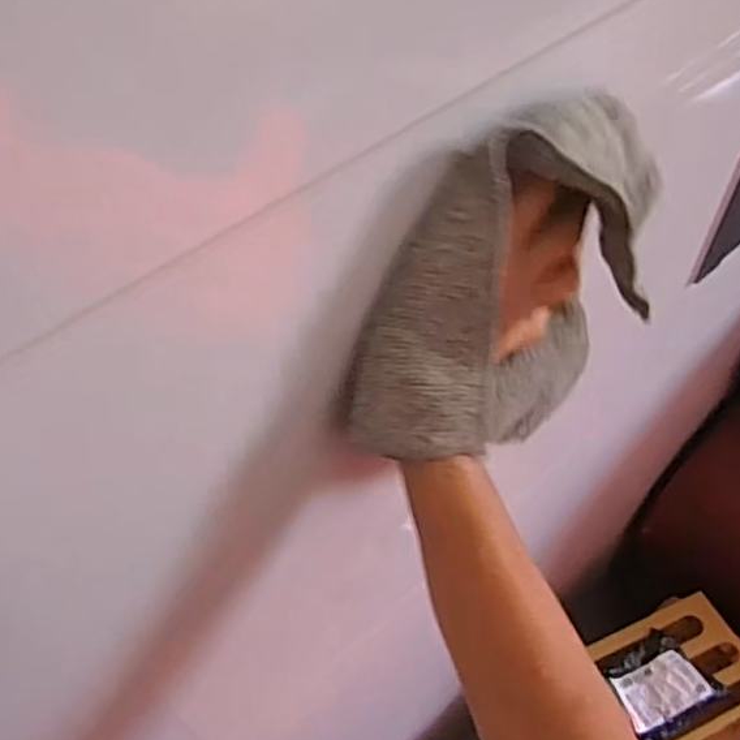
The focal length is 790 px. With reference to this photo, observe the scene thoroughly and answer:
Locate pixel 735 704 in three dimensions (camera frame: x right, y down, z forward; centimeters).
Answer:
(46.3, 42.3, 90.4)

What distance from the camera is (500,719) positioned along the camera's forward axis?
0.342m

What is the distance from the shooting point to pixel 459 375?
34.6 centimetres

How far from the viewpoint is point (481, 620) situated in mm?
352

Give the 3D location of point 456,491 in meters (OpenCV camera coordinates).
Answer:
(0.041, 0.060, 0.358)

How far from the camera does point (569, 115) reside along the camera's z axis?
0.359 metres

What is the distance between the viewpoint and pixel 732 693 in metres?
0.904

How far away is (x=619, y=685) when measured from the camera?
92.3 cm

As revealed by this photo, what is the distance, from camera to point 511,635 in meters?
0.342

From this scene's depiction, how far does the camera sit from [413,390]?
0.344 m

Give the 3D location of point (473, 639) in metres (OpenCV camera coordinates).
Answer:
(0.051, 0.131, 0.356)

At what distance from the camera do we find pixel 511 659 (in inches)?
13.40
